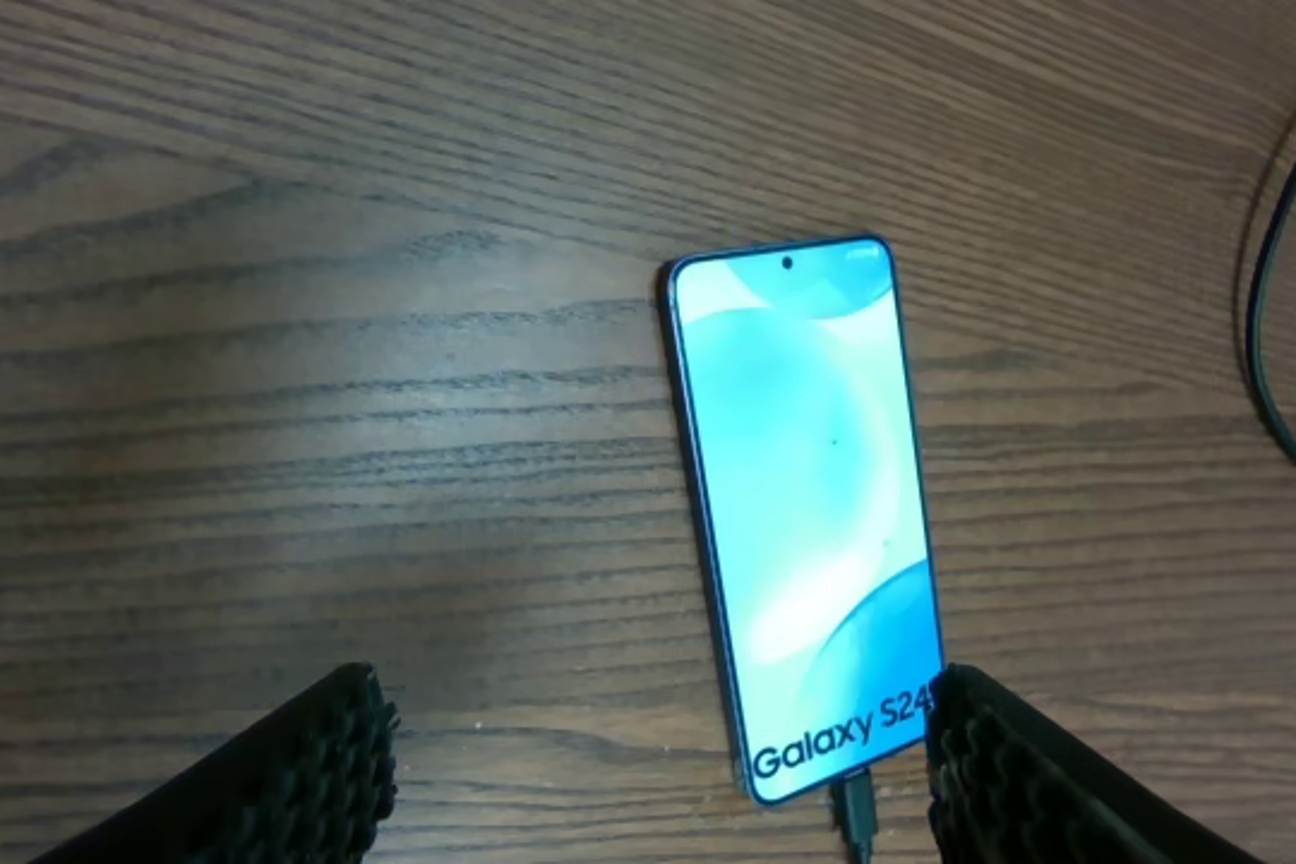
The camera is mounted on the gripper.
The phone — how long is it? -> Maybe 15.8 cm.
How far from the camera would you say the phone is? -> About 22.2 cm from the camera.
